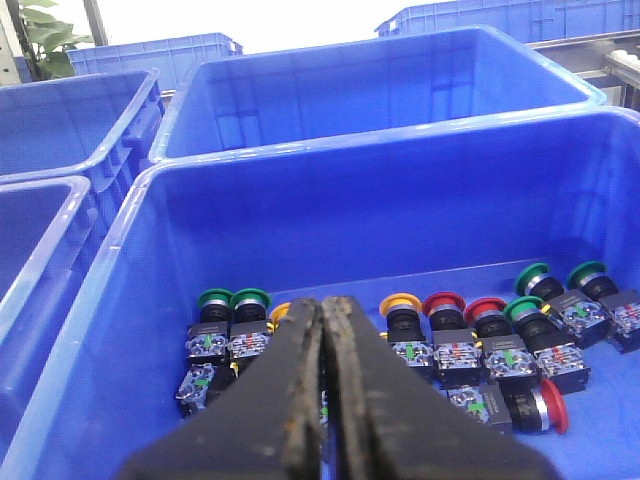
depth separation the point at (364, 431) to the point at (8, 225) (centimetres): 36
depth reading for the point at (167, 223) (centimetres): 43
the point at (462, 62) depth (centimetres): 71
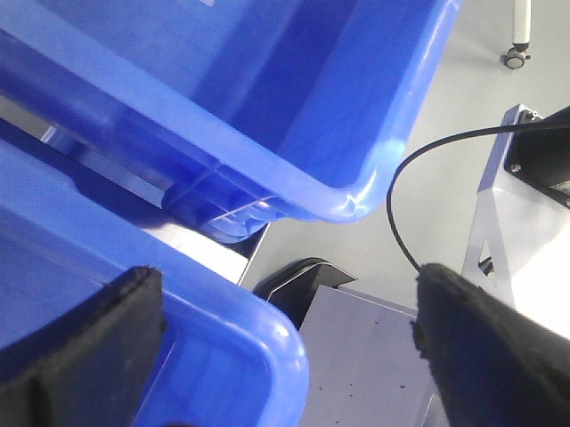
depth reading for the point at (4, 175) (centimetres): 15
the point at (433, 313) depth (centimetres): 10
